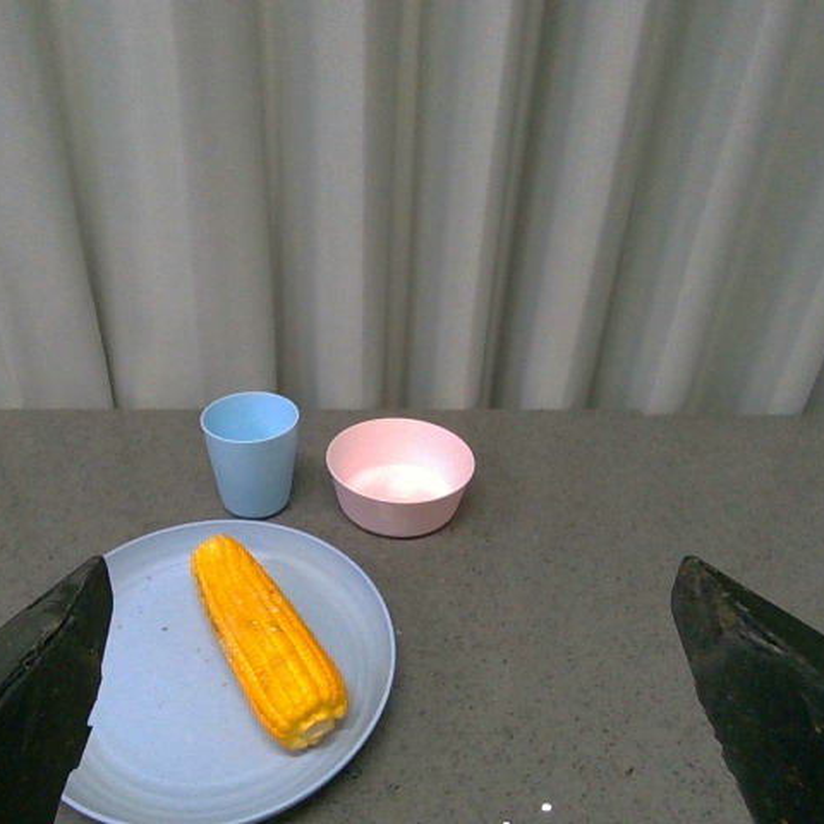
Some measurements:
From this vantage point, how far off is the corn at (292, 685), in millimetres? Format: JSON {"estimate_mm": 361}
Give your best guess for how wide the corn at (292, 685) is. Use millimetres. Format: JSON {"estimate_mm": 47}
